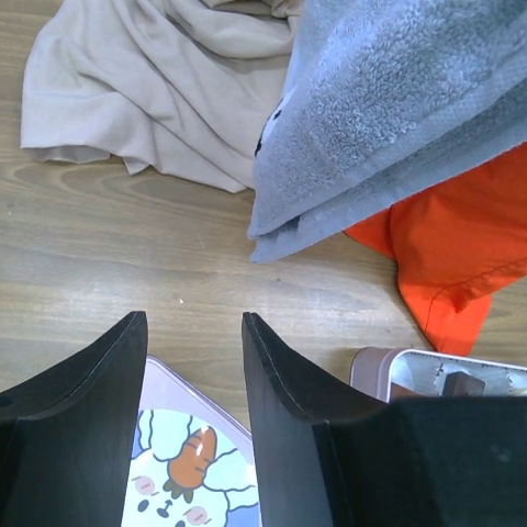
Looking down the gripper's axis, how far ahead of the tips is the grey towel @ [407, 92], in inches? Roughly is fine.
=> About 1 in
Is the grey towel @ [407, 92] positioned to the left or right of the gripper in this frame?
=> Right
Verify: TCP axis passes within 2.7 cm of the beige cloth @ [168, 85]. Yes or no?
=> No
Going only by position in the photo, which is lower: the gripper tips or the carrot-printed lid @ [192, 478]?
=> The carrot-printed lid @ [192, 478]
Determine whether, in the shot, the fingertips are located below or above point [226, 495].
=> Above
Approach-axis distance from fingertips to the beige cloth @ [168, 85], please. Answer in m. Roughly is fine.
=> About 0.26 m
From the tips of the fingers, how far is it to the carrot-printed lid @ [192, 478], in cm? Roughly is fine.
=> About 22 cm
